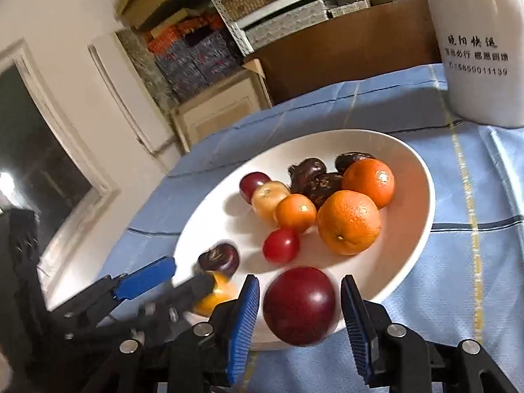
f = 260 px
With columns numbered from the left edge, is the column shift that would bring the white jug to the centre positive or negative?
negative
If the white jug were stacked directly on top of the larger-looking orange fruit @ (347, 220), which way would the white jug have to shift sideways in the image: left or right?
left
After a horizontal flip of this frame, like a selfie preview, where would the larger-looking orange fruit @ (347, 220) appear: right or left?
left
